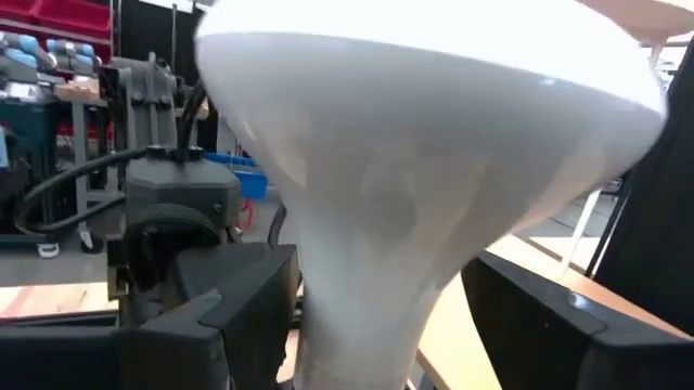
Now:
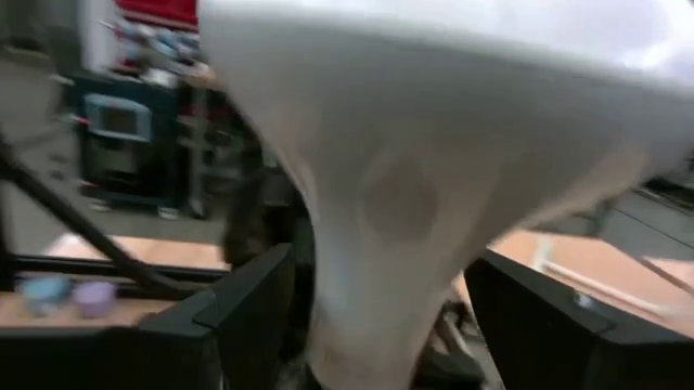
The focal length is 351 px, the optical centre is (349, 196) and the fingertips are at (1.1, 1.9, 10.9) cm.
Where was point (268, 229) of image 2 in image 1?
[152, 256]
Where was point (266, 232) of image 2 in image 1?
[154, 260]
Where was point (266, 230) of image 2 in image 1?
[154, 257]
